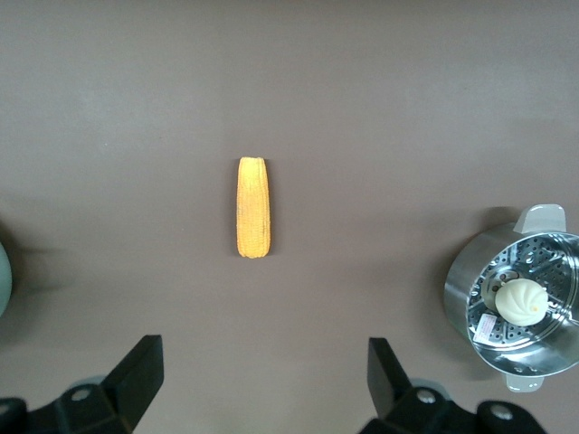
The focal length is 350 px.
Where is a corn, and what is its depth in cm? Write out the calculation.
Position in the image: (254, 226)
Edges: (253, 157), (253, 258)
Size in pixels = 258 − 157 = 101 px
True size ≈ 15.1 cm
Depth = focal length × true size / size in pixels = 350 × 15.1 / 101 = 52.3 cm
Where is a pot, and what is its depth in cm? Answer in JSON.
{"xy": [534, 250], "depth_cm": 58.5}
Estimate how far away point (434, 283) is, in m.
0.597
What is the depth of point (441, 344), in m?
0.618
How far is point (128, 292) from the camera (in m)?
0.578
